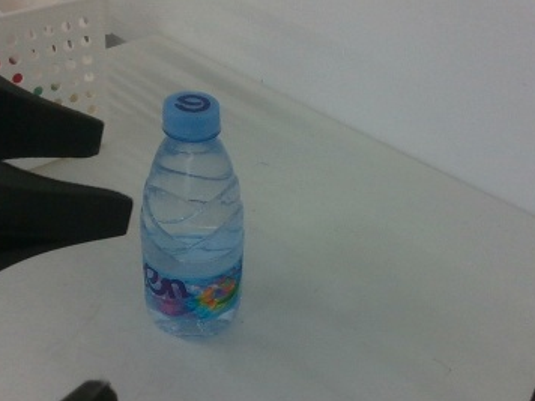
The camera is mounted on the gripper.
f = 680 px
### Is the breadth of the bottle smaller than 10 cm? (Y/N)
Y

